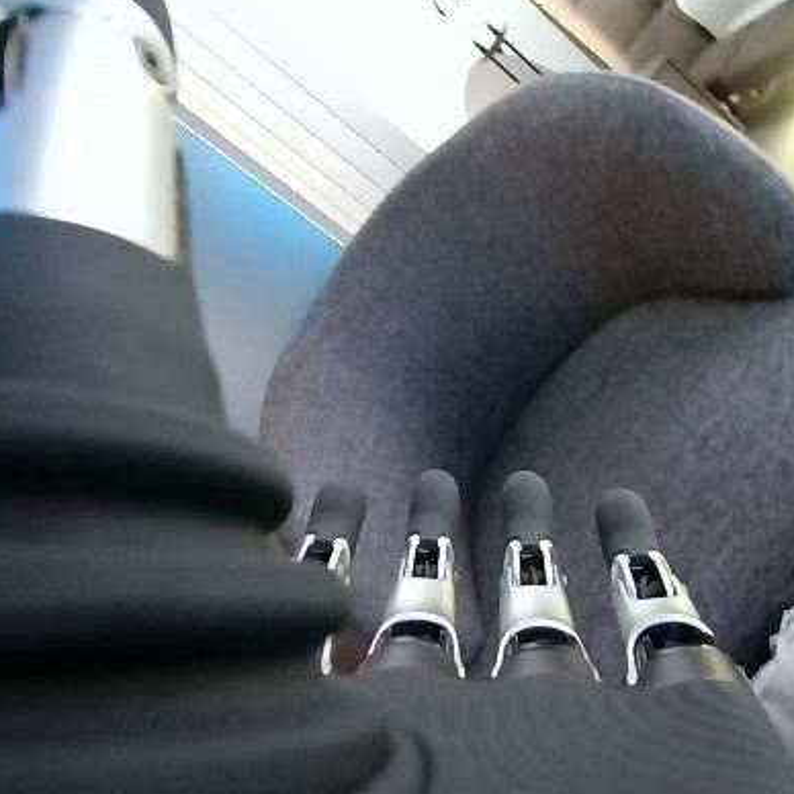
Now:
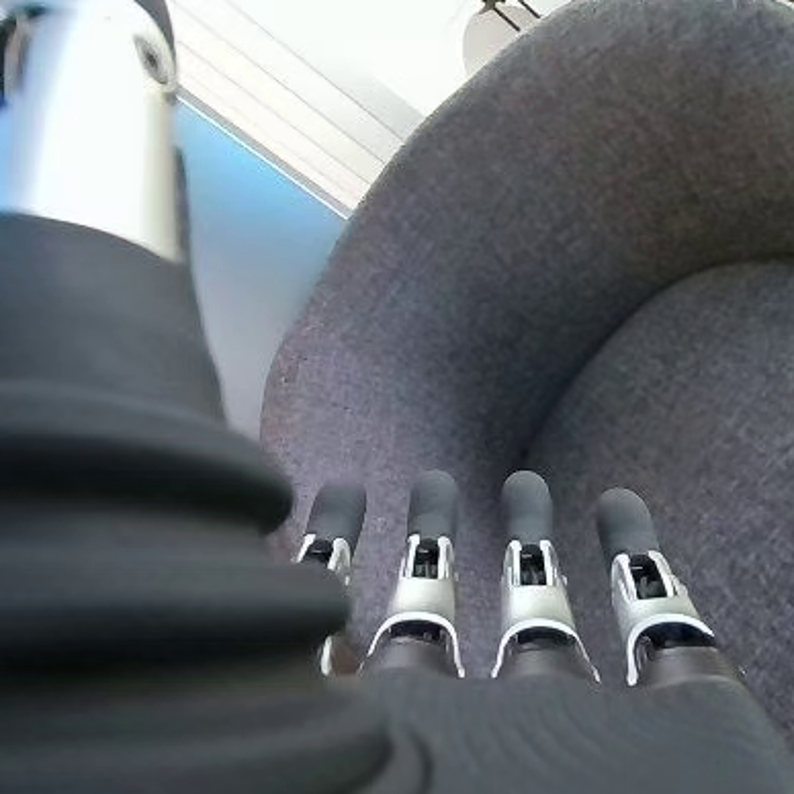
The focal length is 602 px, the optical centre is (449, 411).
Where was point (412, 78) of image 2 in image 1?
[412, 114]
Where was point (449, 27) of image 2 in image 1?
[451, 74]
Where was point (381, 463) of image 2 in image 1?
[361, 456]
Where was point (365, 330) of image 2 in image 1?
[353, 344]
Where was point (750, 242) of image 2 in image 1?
[673, 281]
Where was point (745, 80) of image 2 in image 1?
[655, 155]
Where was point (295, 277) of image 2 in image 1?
[298, 296]
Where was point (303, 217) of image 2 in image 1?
[304, 242]
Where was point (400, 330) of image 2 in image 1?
[383, 345]
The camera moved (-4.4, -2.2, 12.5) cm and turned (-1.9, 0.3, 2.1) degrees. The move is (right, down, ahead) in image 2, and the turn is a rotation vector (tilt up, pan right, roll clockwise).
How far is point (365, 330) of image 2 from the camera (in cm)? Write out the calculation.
In image 1: (353, 344)
Lens distortion: small
Corrected for the turn = (353, 344) rotated by (1.9, -0.3, -2.1) degrees = (347, 327)
Shift in x = 347 - 365 = -18 px
Pixels from centre = 347 - 449 = -102 px
Depth = (focal length * move right - pixels from centre * move ahead) / shift = (602 * (-4.4) - (-102) * 12.5) / (-18) = (-2648.8 - (-1275)) / (-18) = -1373.8 / (-18) = 76.3 cm
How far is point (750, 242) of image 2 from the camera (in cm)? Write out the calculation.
In image 1: (673, 281)
Lens distortion: small
Corrected for the turn = (673, 281) rotated by (1.9, -0.3, -2.1) degrees = (666, 252)
Shift in x = 666 - 750 = -84 px
Pixels from centre = 666 - 449 = 217 px
Depth = (focal length * move right - pixels from centre * move ahead) / shift = (602 * (-4.4) - 217 * 12.5) / (-84) = (-2648.8 - 2712.5) / (-84) = -5361.3 / (-84) = 63.8 cm
